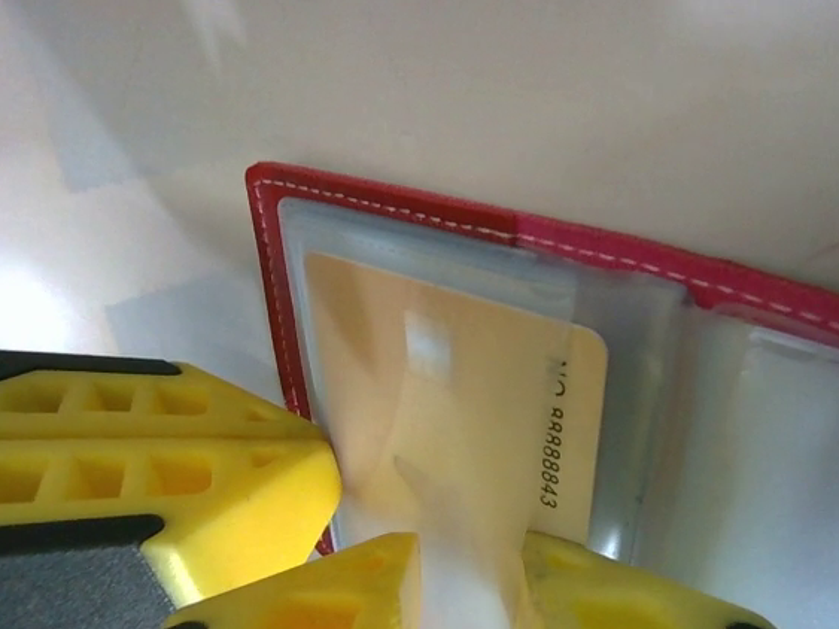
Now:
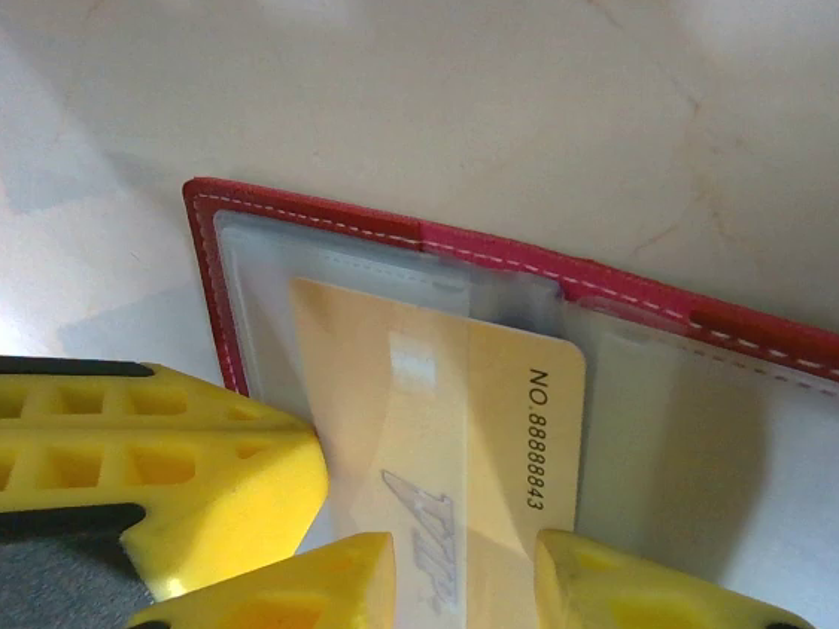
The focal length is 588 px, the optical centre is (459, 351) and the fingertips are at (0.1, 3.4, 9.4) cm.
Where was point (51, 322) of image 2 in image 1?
[99, 300]
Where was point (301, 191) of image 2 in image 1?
[379, 178]
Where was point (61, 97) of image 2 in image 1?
[120, 77]
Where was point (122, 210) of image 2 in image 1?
[181, 192]
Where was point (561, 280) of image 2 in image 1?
[688, 283]
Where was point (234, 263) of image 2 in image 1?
[299, 252]
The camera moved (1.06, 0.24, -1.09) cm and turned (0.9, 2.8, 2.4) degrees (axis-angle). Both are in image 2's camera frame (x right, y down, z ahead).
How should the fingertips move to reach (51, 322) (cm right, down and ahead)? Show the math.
Match in image 1: (99, 300)
Lens distortion: small
Without the rotation = (99, 300) rotated by (-0.9, -2.8, -2.4) degrees = (57, 324)
Disparity in x = 57 - 51 = 6 px, too small to triangulate
Depth ≈ 21.8 cm
Right of the camera ≈ -15.3 cm
Down from the camera ≈ -1.1 cm
Offset = (right, down, depth) - fingertips = (-15.3, -1.1, 21.8) - (0.1, 3.4, 9.4) = (-15.4, -4.5, 12.4) cm
Would closing now pinch that exact spot? no
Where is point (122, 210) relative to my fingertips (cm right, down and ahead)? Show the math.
Match in image 1: (181, 192)
Lens distortion: small
Without the rotation = (181, 192) rotated by (-0.9, -2.8, -2.4) degrees = (140, 211)
Disparity in x = 140 - 122 = 18 px
Pixels from centre = 140 - 459 = -319 px
Depth = (focal length · move right - pixels from centre · move ahead) / disparity = (588 · 1.06 - (-319) · (-1.09)) / 18 = (623.28 - 347.71) / 18 = 275.57 / 18 = 15.3 cm
Right of the camera = (x - centre x) · depth / focal length = (122 - 459) · 15.3 / 588 = -8.8 cm
Down from the camera = (y - centre y) · depth / focal length = (210 - 351) · 15.3 / 588 = -3.7 cm
Offset = (right, down, depth) - fingertips = (-8.8, -3.7, 15.3) - (0.1, 3.4, 9.4) = (-8.9, -7.1, 5.9) cm
Would closing now pinch that exact spot? no
